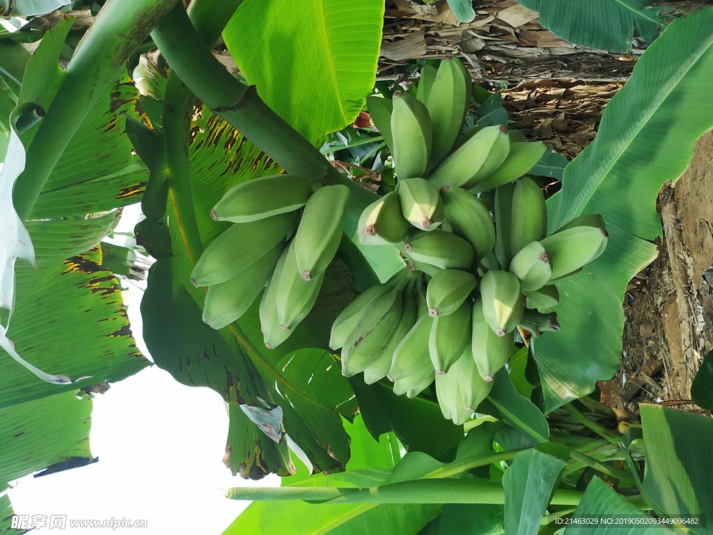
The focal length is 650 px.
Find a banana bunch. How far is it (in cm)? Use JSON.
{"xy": [458, 250], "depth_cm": 69.8}
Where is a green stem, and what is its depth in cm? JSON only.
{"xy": [245, 106], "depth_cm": 68.6}
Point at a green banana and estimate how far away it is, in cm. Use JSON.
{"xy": [447, 107], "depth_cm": 77.5}
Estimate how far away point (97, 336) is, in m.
0.977
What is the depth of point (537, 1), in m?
0.932
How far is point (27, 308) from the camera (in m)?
0.946
